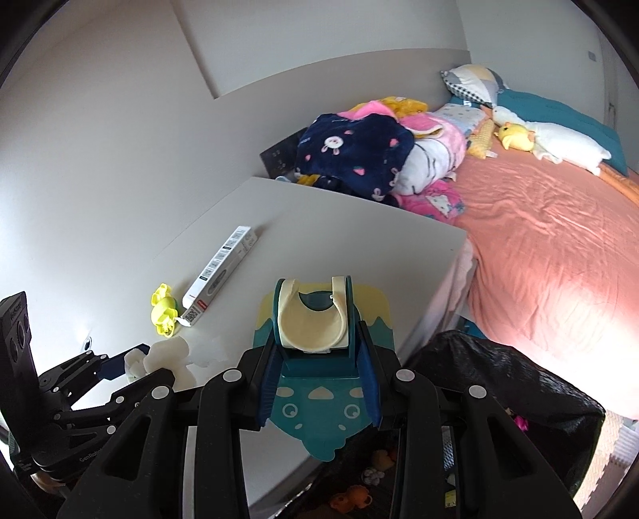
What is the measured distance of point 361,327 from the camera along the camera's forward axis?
10.6 centimetres

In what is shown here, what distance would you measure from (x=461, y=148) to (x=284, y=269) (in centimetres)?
79.3

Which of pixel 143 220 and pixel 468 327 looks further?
pixel 468 327

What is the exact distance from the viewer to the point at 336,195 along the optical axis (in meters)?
0.382

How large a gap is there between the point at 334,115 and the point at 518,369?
2.126ft

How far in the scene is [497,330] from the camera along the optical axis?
650mm

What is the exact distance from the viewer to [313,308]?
10.6 cm

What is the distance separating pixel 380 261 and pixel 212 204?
0.420m

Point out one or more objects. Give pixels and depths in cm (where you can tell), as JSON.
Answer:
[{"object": "bag", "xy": [519, 383]}, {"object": "teal tape holder", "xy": [316, 347], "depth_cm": 9.4}, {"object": "cream roll", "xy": [167, 356], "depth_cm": 14.4}]

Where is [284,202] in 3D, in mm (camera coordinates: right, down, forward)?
(-61, -116, 416)

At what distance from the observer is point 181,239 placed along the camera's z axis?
18.09 inches

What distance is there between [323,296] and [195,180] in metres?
0.489

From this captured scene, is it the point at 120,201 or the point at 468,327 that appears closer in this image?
the point at 120,201

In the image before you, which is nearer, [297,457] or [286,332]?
[286,332]

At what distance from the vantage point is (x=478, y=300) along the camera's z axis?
648 mm

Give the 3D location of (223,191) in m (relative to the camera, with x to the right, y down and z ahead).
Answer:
(-0.222, -0.179, 0.519)

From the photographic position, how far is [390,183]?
461 millimetres

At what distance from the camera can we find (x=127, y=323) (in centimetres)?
33.7
